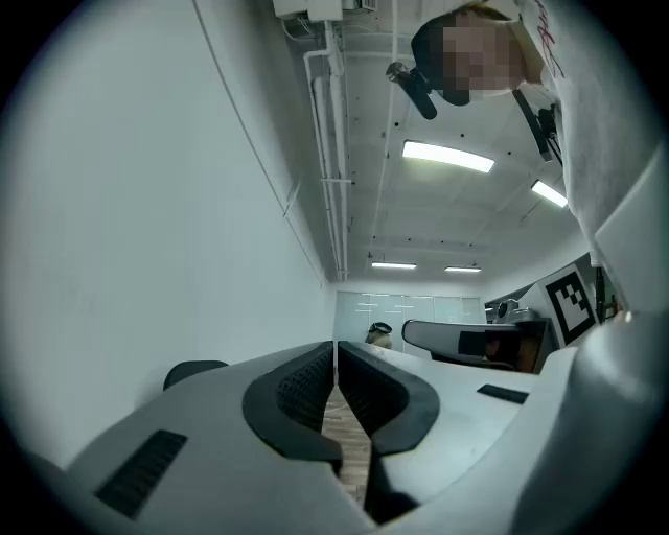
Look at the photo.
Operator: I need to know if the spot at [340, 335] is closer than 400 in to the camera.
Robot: Yes.
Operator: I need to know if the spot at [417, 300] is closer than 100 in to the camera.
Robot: No.
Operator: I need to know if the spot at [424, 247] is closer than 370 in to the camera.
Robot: Yes.
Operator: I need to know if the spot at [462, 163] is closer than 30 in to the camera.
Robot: No.
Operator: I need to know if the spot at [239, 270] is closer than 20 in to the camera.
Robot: No.
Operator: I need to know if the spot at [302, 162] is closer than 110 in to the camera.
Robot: Yes.
